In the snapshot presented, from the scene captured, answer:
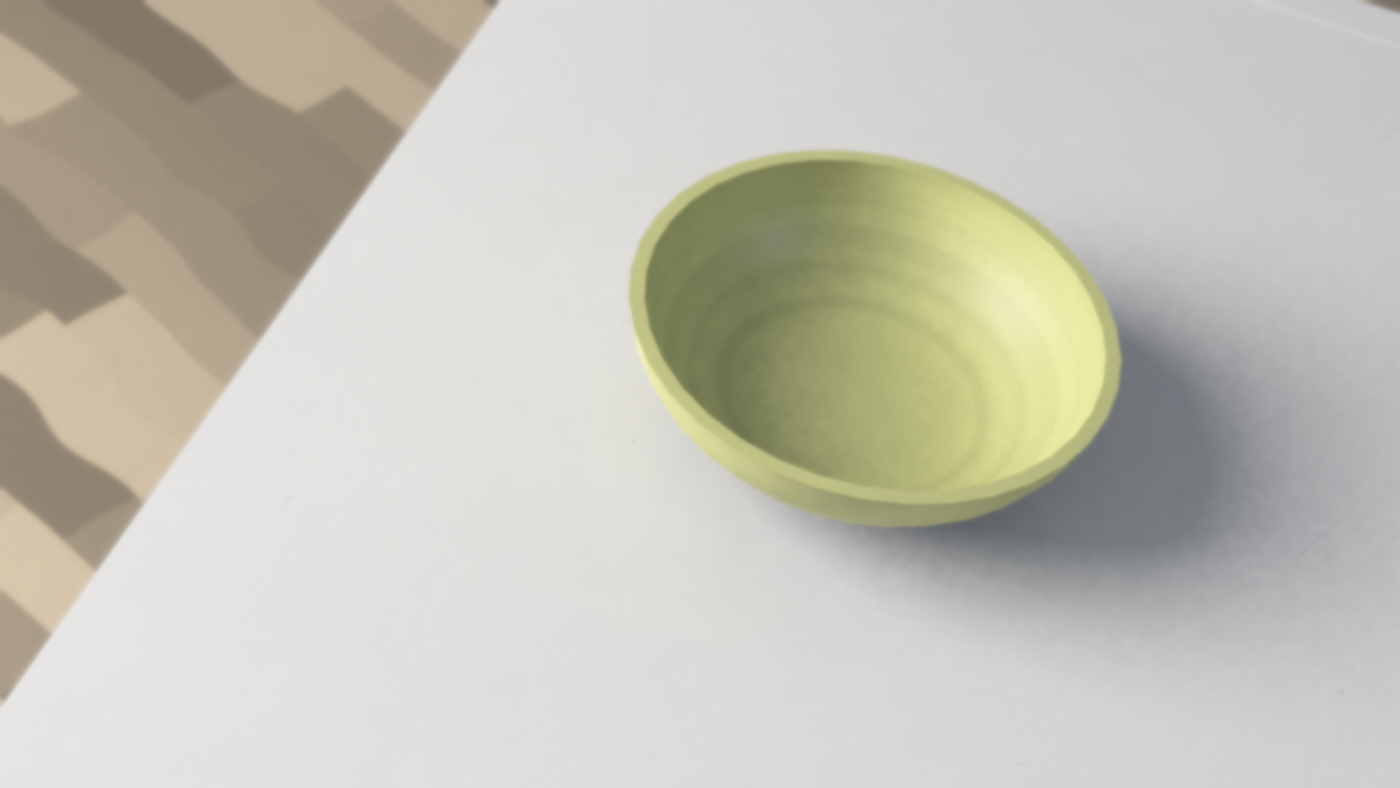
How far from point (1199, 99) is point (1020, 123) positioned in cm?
4.8

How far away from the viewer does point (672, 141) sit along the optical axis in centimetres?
50.8

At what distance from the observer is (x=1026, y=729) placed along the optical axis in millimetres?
410

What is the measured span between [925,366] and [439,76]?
2.894 ft

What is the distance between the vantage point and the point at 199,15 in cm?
131.4

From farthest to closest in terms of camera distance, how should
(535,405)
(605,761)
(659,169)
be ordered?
(659,169), (535,405), (605,761)

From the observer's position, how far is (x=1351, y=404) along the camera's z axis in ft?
1.578

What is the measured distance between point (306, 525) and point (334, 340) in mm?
47

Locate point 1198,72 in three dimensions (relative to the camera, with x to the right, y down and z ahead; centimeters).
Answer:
(11.9, -7.7, 55.4)

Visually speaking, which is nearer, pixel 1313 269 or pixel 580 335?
pixel 580 335

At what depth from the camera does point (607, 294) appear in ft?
1.546

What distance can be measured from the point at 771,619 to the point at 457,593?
0.057 metres

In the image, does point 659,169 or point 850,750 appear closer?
point 850,750

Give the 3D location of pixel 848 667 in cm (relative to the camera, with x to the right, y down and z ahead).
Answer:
(2.7, 4.9, 41.4)

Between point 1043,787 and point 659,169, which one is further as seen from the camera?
point 659,169

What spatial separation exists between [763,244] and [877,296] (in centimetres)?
2.6

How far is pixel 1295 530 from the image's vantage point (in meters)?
0.454

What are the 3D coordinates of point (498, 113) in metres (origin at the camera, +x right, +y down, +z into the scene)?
(-0.044, -0.061, 0.506)

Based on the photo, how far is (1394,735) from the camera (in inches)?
16.60

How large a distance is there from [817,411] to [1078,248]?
8.6cm

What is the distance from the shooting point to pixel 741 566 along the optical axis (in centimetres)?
42.7

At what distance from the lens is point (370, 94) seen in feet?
4.226

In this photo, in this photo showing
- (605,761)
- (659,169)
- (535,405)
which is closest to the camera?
(605,761)
